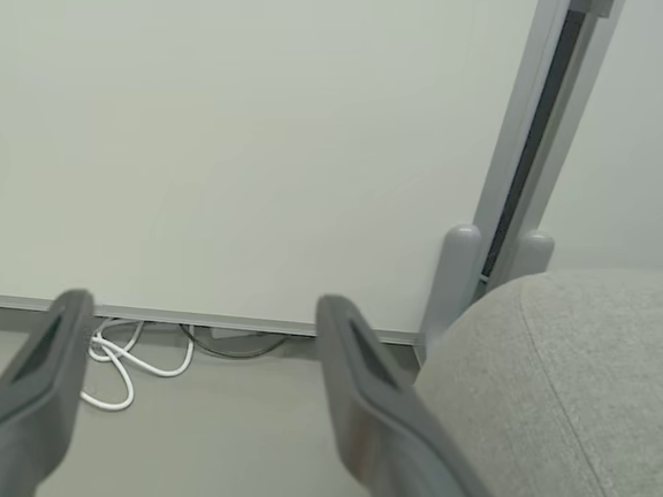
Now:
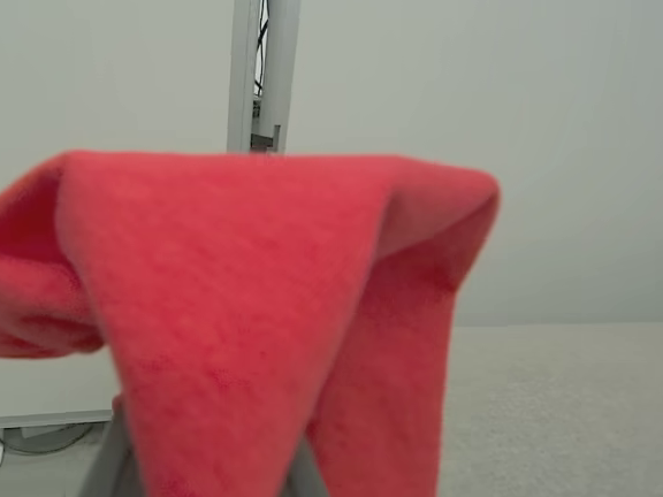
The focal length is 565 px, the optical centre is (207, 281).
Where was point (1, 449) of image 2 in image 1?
[191, 346]
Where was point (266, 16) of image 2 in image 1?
out of view
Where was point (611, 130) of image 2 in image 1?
out of view
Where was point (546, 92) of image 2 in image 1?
out of view
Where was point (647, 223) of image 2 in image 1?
out of view
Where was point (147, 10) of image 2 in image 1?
out of view
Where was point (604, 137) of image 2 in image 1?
out of view
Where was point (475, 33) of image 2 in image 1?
out of view
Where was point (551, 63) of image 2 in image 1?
out of view
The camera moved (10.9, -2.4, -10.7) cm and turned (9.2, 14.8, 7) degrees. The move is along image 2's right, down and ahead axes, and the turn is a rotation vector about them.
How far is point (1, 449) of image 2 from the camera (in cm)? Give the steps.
Match in image 1: (191, 346)
Lens distortion: small
Without the rotation = (191, 346) rotated by (-9.2, -14.8, -7) degrees = (52, 456)
Parallax in x = 52 - 1 = 51 px
Pixels from centre = 52 - 207 = -155 px
Depth = (focal length * move right - pixels from centre * move ahead) / parallax = (565 * 10.9 - (-155) * (-10.7)) / 51 = (6158.5 - 1658.5) / 51 = 4500 / 51 = 88.2 cm
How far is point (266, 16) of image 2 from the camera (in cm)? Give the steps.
Match in image 1: out of view, so can't triangulate
Depth by eye: about 67.0 cm
